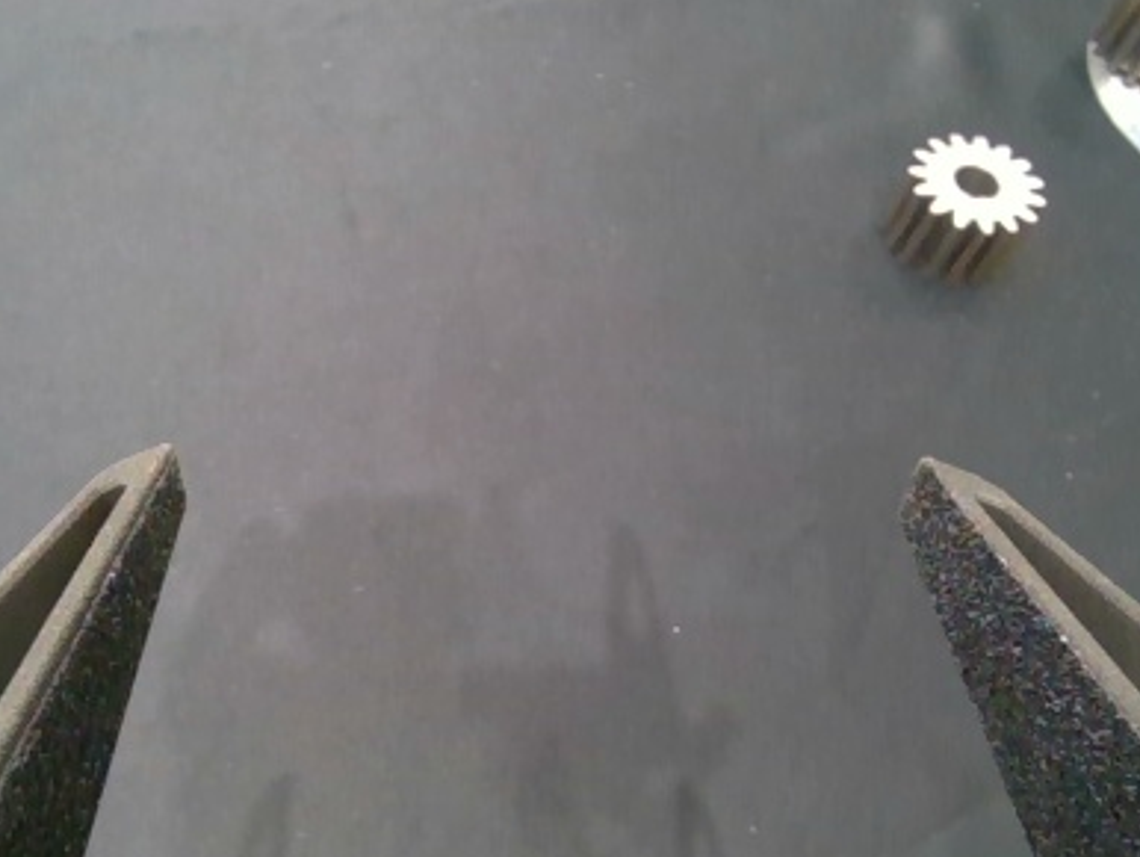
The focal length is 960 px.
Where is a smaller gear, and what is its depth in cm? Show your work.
Location: (973, 199)
Edges: (940, 273), (993, 145)
Apparent size = sqrt((993 - 940)**2 + (273 - 145)**2) = 139 px
True size ~ 4.5 cm
Depth = focal length * true size / apparent size = 960 * 4.5 / 139 = 31.1 cm
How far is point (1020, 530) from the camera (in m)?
0.108
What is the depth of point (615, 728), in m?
0.249
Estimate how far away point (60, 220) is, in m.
0.314
